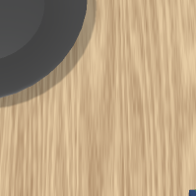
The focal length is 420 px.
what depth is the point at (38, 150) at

31.4 cm

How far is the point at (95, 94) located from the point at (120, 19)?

6.4 cm

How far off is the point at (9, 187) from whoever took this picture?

30.8 cm

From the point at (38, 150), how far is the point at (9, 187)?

3.4 cm

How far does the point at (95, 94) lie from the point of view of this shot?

32.2 cm

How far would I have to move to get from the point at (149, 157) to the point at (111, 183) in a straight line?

3.3 cm

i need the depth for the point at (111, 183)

30.1 cm

